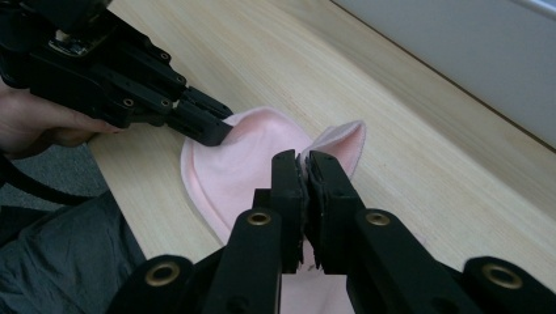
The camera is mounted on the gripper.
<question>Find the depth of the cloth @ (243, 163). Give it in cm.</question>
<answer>Around 20.1 cm.</answer>
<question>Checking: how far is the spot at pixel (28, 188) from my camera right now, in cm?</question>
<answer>Close to 22.5 cm.</answer>
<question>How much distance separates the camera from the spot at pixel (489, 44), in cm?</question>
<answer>Looks like 17.4 cm.</answer>
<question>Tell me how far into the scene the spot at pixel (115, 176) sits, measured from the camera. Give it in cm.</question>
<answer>21.7 cm from the camera.</answer>
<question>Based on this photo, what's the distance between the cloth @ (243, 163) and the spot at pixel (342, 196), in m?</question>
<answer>That's roughly 0.134 m.</answer>
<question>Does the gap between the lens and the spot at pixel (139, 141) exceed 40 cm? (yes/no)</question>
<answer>no</answer>
